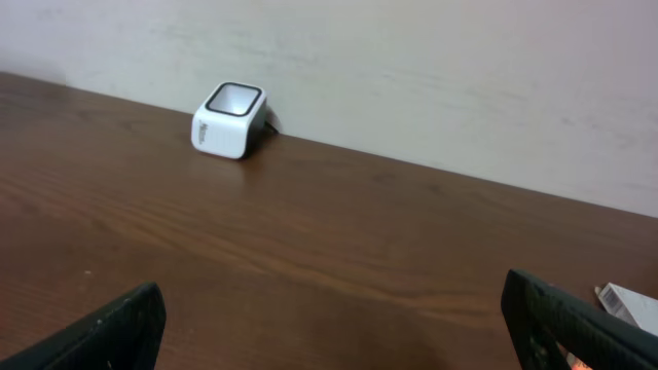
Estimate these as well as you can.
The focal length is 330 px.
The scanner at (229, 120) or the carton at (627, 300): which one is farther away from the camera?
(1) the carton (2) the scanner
(2)
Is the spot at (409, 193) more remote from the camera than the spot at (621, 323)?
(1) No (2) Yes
(2)
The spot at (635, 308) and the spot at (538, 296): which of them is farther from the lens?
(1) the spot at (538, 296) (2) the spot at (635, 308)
(2)
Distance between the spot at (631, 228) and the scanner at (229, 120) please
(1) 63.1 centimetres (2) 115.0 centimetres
(1)
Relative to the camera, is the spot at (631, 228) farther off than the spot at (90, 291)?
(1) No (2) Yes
(2)
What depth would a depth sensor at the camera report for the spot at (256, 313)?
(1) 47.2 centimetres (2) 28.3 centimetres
(2)
